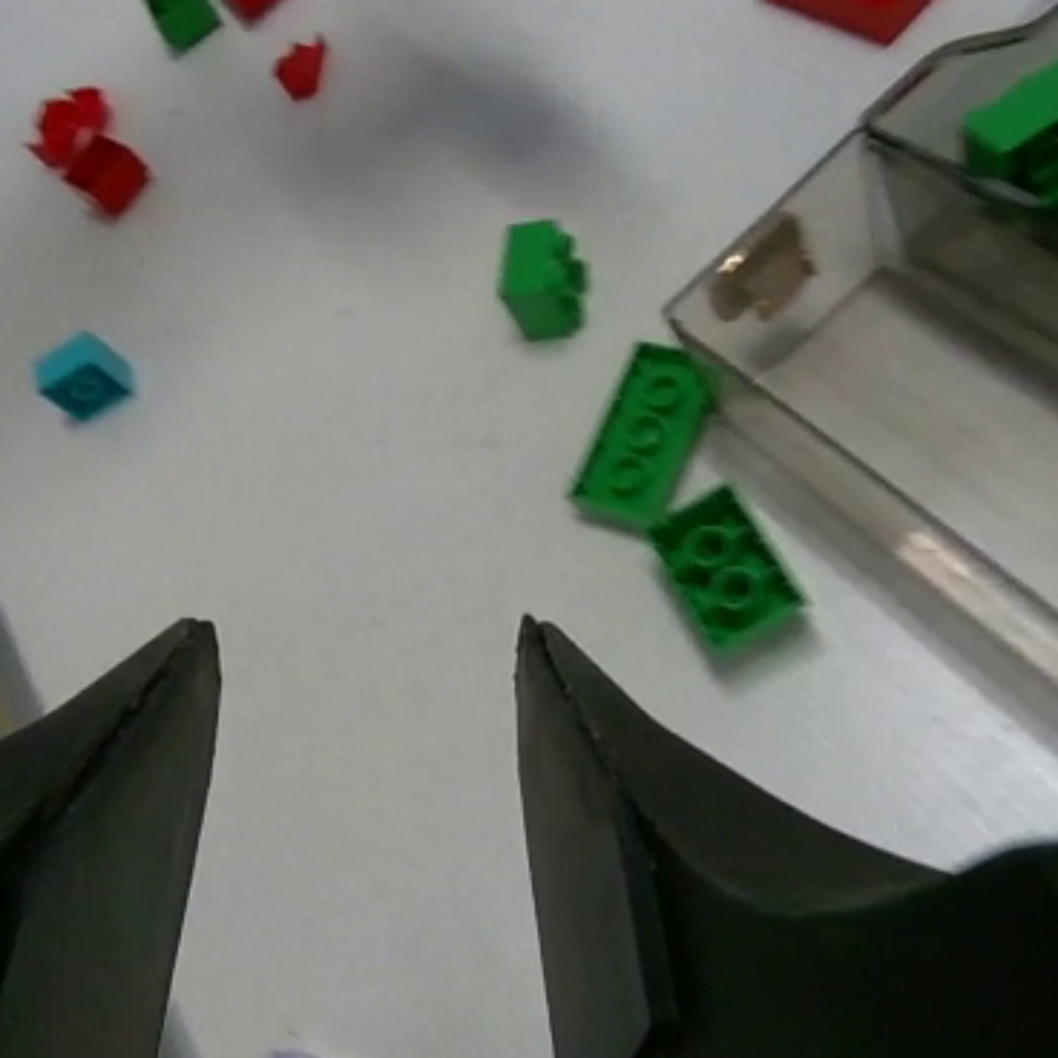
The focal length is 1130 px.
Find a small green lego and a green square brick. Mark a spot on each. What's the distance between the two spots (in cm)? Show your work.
Small green lego: pixel (648, 438), depth ≈ 38.4 cm
Green square brick: pixel (544, 274), depth ≈ 40.3 cm
Difference in the image plane ≈ 6.8 cm
Depth difference = 40.3 - 38.4 = 1.9 cm
Straight-line distance = sqrt(difference in the image plane^2 + depth difference^2) = sqrt(6.8^2 + 1.9^2) = 7.1 cm
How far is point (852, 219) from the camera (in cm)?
35.1
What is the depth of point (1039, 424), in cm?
33.5
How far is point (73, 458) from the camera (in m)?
0.52
